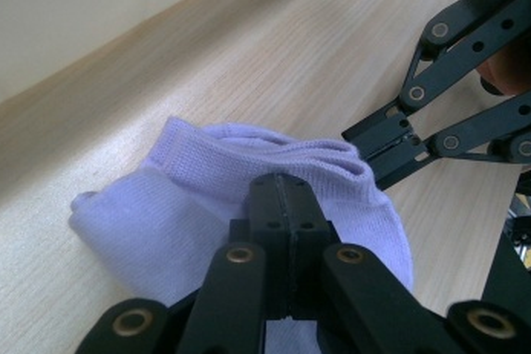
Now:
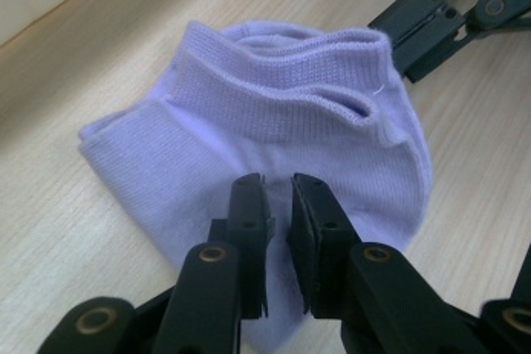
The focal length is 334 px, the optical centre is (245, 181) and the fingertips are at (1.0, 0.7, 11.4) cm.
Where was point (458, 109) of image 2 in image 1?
[413, 205]
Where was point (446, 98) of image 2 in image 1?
[402, 196]
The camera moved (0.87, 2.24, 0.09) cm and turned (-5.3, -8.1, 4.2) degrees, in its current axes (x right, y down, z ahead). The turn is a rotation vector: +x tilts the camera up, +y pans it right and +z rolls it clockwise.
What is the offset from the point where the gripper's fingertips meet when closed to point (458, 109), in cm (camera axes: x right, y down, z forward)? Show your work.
In image 1: (413, 205)
Lens distortion: small
Without the rotation = (413, 205) rotated by (5.3, 8.1, -4.2) degrees = (477, 160)
Parallax in y = 160 − 109 = 51 px
Pixels from centre = 160 − 181 = -21 px
Depth = (focal length × move down − pixels from centre × move ahead) ÷ parallax = (334 × 2.24 − (-21) × 0.09) ÷ 51 = (748.16 − (-1.89)) ÷ 51 = 750.05 ÷ 51 = 14.7 cm
Right of the camera = (x − centre x) × depth ÷ focal length = (458 − 245) × 14.7 ÷ 334 = 9.4 cm
Down from the camera = (y − centre y) × depth ÷ focal length = (109 − 181) × 14.7 ÷ 334 = -3.2 cm
From the fingertips = (right, down, depth) − fingertips = (9.4, -3.2, 14.7) − (1.0, 0.7, 11.4) = (8.4, -3.9, 3.3) cm
Between the fingers? no
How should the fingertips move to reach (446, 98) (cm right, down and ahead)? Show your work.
In image 1: (402, 196)
Lens distortion: small
Without the rotation = (402, 196) rotated by (5.3, 8.1, -4.2) degrees = (464, 151)
Parallax in y = 151 − 98 = 53 px
Pixels from centre = 151 − 181 = -30 px
Depth = (focal length × move down − pixels from centre × move ahead) ÷ parallax = (334 × 2.24 − (-30) × 0.09) ÷ 53 = (748.16 − (-2.7)) ÷ 53 = 750.86 ÷ 53 = 14.2 cm
Right of the camera = (x − centre x) × depth ÷ focal length = (446 − 245) × 14.2 ÷ 334 = 8.5 cm
Down from the camera = (y − centre y) × depth ÷ focal length = (98 − 181) × 14.2 ÷ 334 = -3.5 cm
From the fingertips = (right, down, depth) − fingertips = (8.5, -3.5, 14.2) − (1.0, 0.7, 11.4) = (7.5, -4.2, 2.8) cm
Between the fingers? no
